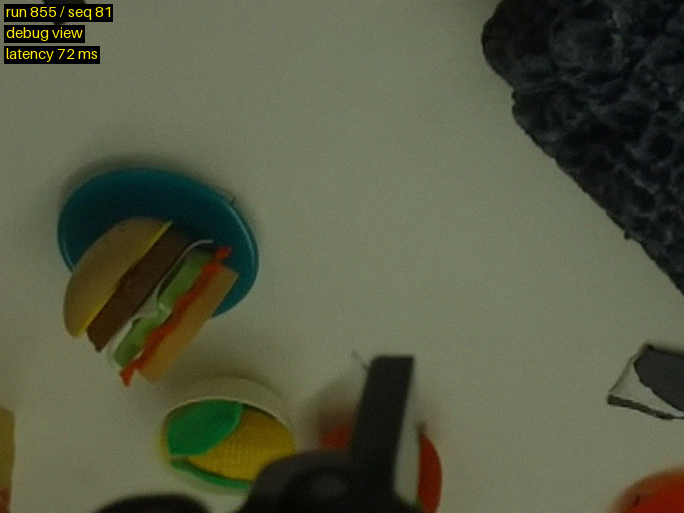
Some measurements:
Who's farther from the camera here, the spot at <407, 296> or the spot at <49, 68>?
The spot at <407, 296>
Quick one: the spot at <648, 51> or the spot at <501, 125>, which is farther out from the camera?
The spot at <501, 125>
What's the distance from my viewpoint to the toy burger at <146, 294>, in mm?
~503 millimeters
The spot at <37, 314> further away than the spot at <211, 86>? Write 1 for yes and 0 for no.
1
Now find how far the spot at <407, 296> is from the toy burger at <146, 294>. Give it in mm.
~140 millimeters
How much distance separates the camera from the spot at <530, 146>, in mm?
~479 millimeters
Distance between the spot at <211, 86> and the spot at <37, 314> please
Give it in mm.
~185 millimeters
